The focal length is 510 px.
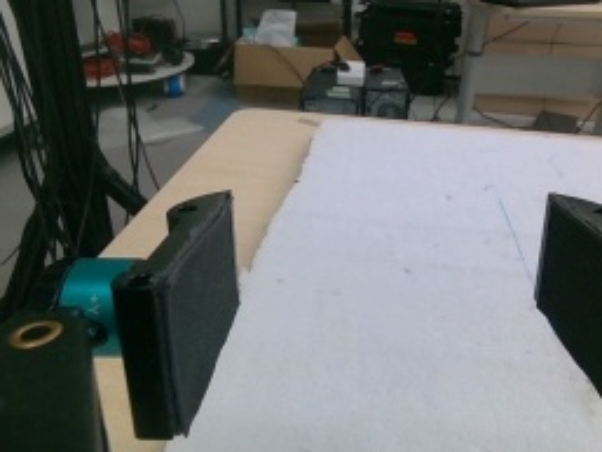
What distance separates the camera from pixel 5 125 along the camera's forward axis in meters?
2.016

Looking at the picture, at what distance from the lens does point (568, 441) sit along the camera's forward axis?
0.168 metres

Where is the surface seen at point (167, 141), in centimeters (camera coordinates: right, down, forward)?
(-54.9, -35.2, 214.8)

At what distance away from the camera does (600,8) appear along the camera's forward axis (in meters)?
1.360

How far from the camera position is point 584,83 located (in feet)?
6.035

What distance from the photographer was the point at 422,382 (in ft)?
0.630

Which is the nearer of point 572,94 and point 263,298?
point 263,298

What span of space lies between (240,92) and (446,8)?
44.55 inches

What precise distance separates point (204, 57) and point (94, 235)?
207.5 centimetres

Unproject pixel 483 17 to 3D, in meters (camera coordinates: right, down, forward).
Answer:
(0.634, -0.723, 1.685)

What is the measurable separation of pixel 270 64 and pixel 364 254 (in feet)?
7.845

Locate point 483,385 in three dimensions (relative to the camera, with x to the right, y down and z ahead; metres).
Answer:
(0.069, 0.060, 0.190)

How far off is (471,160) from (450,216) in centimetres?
9.5

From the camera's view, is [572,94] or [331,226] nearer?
[331,226]

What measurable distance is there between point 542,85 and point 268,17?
140.1 centimetres

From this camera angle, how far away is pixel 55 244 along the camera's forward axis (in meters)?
1.086

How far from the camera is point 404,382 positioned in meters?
0.192

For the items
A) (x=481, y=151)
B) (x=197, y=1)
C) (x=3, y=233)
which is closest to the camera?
(x=481, y=151)

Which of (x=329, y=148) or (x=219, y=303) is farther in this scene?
(x=329, y=148)

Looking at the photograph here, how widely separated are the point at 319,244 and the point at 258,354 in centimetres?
8.5

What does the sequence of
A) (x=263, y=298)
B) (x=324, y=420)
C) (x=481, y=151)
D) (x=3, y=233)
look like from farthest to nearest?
(x=3, y=233)
(x=481, y=151)
(x=263, y=298)
(x=324, y=420)

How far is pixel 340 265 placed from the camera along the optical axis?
0.850 feet

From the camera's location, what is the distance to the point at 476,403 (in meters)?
0.183
